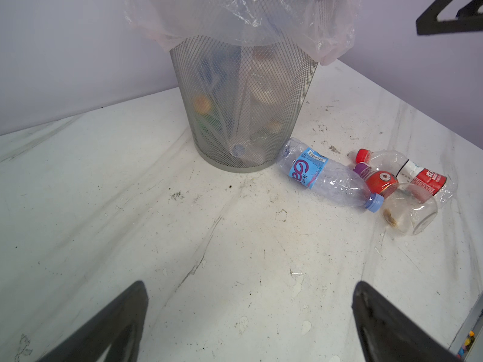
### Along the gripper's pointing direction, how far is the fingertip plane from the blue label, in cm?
~27.6 cm

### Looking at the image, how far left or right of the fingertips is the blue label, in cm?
right: 10.7 cm

